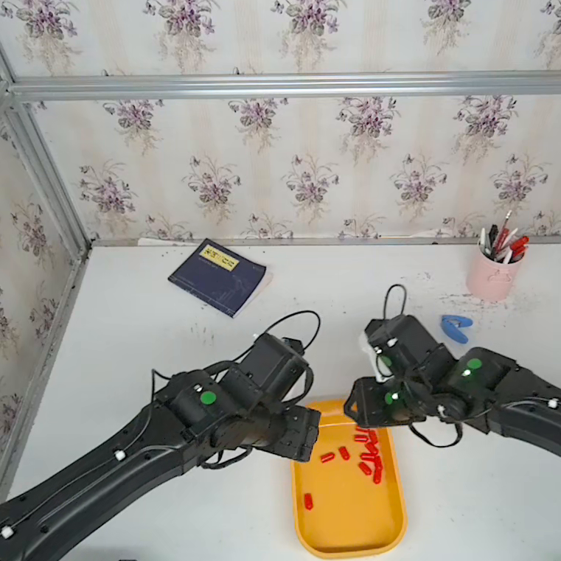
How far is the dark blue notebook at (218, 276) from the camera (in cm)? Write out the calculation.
Endpoints: (204, 301), (233, 250)
Actual size: about 12.8 cm
Size in pixels = sqrt((233 - 204)^2 + (301 - 250)^2) = 59 px
Focal length: about 540 px
Distance from the camera = focal length * actual size / size in pixels = 540 * 12.8 / 59 = 117.2 cm
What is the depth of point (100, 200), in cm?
117.4
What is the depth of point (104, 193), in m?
1.164
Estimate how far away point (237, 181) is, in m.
1.149
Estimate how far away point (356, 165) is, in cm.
112.8
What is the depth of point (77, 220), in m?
1.200
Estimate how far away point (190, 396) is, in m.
0.529
